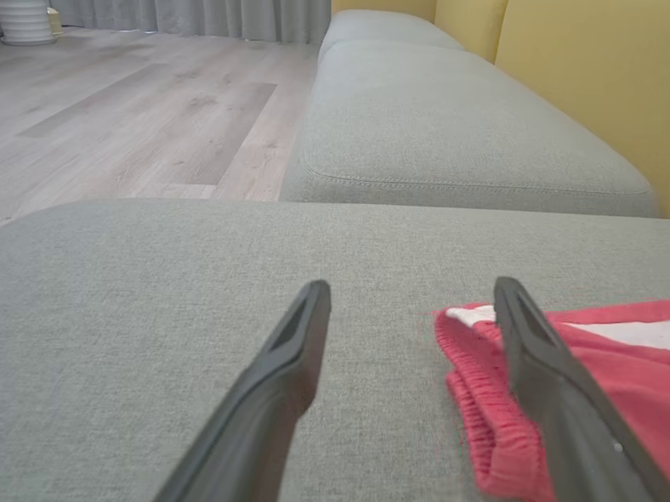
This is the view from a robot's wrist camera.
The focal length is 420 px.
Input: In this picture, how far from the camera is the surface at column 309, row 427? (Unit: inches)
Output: Roughly 7.7 inches from the viewpoint.
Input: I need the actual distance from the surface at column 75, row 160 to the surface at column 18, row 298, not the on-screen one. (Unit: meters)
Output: About 1.273 meters apart.
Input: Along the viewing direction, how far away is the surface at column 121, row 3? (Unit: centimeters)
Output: I'd estimate 341.0 centimeters.
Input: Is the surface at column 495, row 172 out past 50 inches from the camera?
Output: no
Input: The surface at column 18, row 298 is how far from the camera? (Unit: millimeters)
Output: Looks like 288 millimeters.
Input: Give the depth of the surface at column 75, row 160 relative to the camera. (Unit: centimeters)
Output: It's 138.1 centimeters away.
